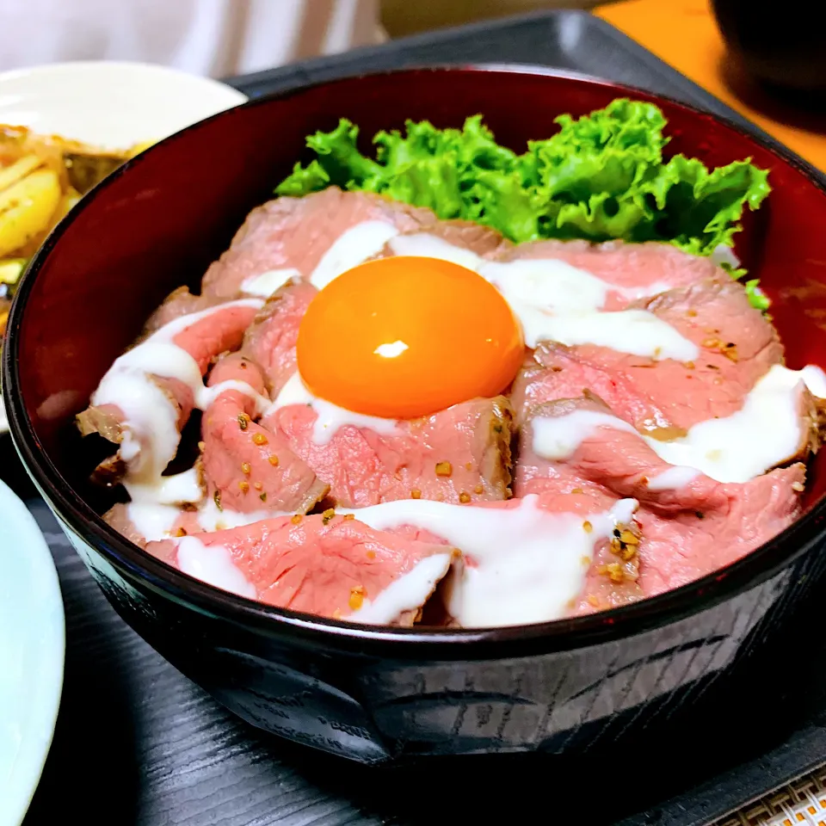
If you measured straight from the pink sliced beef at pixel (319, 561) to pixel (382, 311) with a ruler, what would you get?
5.4 centimetres.
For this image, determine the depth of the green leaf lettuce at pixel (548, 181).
27.4 centimetres.
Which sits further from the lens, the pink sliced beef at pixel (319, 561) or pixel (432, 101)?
Pixel (432, 101).
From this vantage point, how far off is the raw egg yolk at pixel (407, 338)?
23.5 centimetres.
